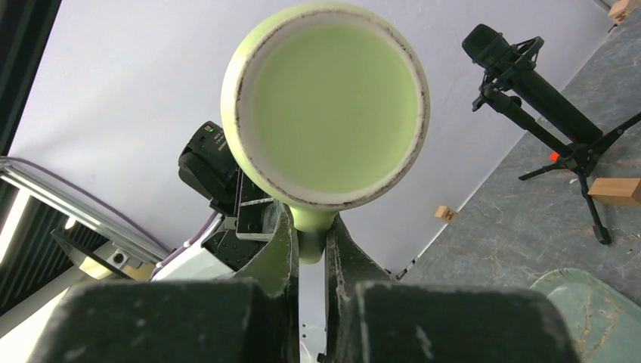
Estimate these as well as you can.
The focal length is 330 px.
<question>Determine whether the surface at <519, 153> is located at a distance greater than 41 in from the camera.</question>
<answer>no</answer>
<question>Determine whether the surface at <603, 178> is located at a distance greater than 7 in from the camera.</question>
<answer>yes</answer>
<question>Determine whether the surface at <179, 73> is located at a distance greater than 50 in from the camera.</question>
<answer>no</answer>
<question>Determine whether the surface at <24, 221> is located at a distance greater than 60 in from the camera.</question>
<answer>yes</answer>
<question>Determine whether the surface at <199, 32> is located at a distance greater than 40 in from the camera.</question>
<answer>no</answer>
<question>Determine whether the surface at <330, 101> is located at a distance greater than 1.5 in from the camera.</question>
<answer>yes</answer>
